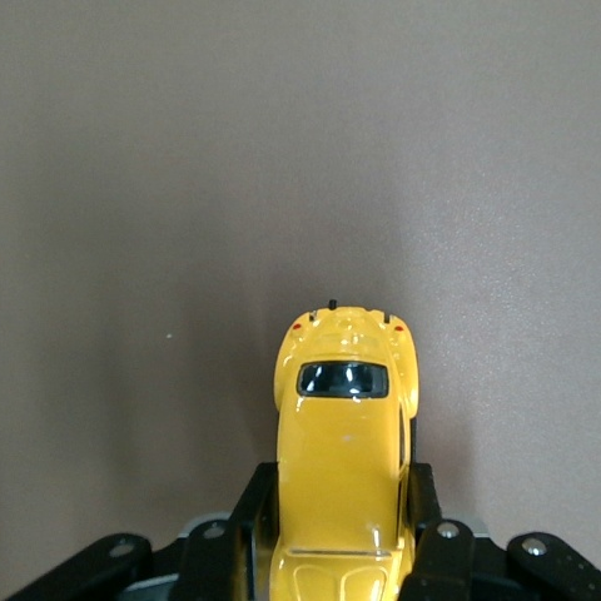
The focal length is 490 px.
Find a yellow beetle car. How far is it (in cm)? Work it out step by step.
Position in the image: (346, 369)
Edge pixels: (276, 450), (409, 453)
Apparent span = √((409 - 276)² + (453 - 450)²) = 133 px
Physical span ≈ 3.7 cm
Depth = focal length × physical span / apparent span = 490 × 3.7 / 133 = 13.6 cm
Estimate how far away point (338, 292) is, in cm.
16.6
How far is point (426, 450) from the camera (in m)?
0.17
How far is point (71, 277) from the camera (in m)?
0.17
